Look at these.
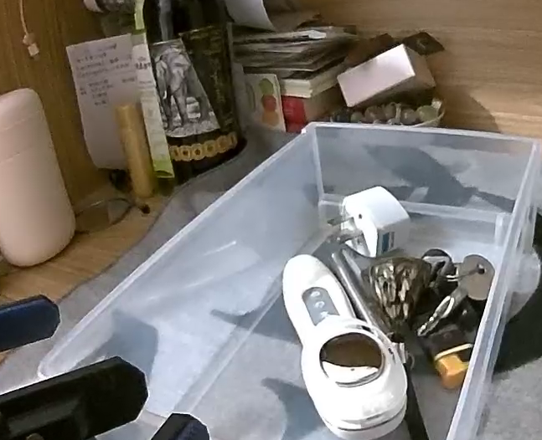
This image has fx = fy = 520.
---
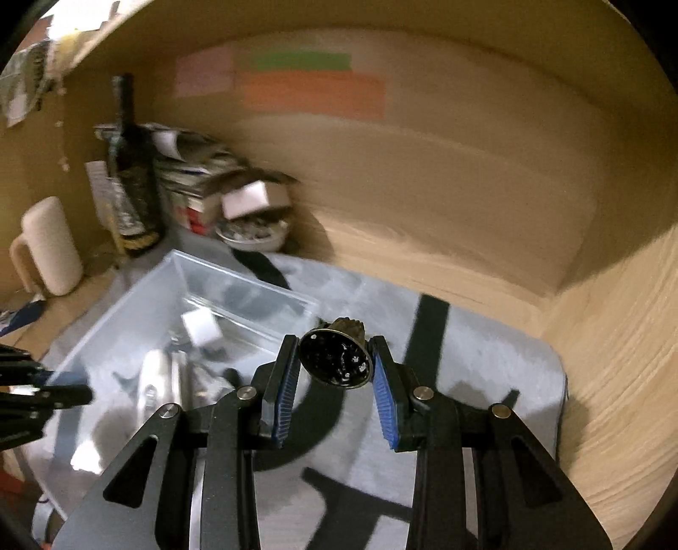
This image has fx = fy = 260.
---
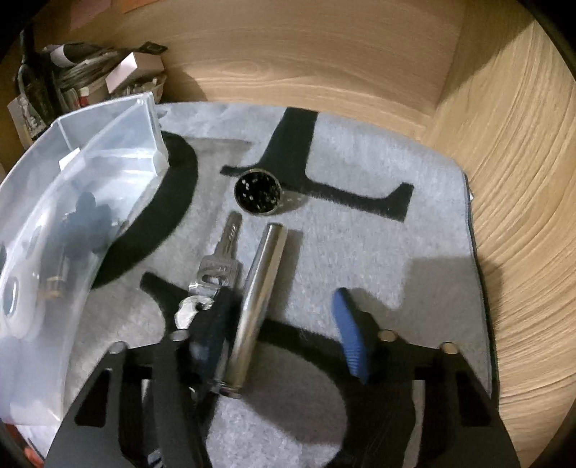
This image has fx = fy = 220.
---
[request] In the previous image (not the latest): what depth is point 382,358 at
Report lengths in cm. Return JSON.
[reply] {"estimate_cm": 9.7}
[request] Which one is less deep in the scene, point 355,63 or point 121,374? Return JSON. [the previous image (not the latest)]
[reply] {"estimate": "point 121,374"}
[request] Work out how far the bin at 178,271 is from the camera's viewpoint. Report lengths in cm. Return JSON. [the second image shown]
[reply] {"estimate_cm": 23.8}
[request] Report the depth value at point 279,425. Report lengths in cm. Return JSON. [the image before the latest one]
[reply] {"estimate_cm": 6.5}
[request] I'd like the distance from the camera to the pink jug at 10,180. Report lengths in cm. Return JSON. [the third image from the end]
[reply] {"estimate_cm": 41.3}
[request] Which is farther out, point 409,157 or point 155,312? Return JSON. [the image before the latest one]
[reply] {"estimate": "point 409,157"}
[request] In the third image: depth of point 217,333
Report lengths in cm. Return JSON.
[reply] {"estimate_cm": 8.5}
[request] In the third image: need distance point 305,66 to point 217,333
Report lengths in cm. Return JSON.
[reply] {"estimate_cm": 32.3}
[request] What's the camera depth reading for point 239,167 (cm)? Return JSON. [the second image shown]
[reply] {"estimate_cm": 34.0}
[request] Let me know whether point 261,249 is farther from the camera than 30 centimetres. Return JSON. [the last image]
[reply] {"estimate": false}
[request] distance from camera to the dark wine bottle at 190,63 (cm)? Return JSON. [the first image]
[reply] {"estimate_cm": 41.5}
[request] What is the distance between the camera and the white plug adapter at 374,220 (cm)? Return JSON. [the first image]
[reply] {"estimate_cm": 31.4}
